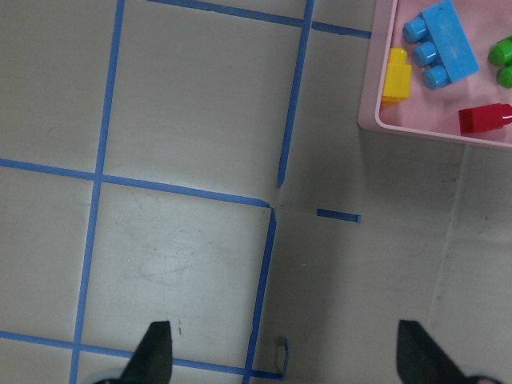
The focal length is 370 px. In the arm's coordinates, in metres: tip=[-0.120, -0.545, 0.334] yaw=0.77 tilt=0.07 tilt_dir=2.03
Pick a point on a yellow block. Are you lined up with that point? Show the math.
Yellow block: pixel (398, 72)
Going straight down, the gripper lands at: (264, 224)
Error right in the image ≈ 0.155 m
Error up in the image ≈ 0.180 m
Image right, in the arm's axes = (cos(yaw), sin(yaw)) = (cos(0.77), sin(0.77)) = (0.718, 0.696)
Image up, in the arm's axes = (-sin(yaw), cos(yaw)) = (-0.696, 0.718)
Move = error right · image right + error up · image up = 0.155 · (0.718, 0.696) + 0.180 · (-0.696, 0.718) = (-0.014, 0.237) m
New position = tip + move = (-0.120, -0.545) + (-0.014, 0.237) = (-0.134, -0.308) m
Distance to move = √((-0.014)² + 0.237²) = 0.237 m
Lined up (within 0.02 m)? 0.237 ≥ 0.02, so no
